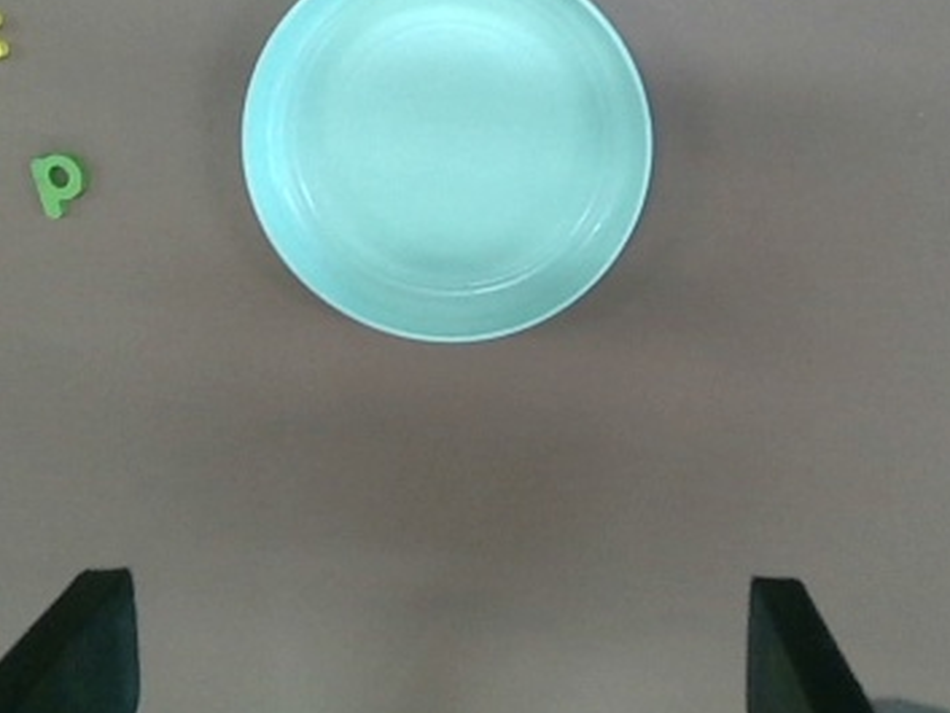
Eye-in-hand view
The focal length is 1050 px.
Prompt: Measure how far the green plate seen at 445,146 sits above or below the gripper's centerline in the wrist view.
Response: Estimate: 5.7 cm up.

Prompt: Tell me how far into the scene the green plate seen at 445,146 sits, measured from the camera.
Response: The camera is 52.6 cm from the green plate seen at 445,146.

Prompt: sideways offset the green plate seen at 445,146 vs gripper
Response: I'd say 2.4 cm left.

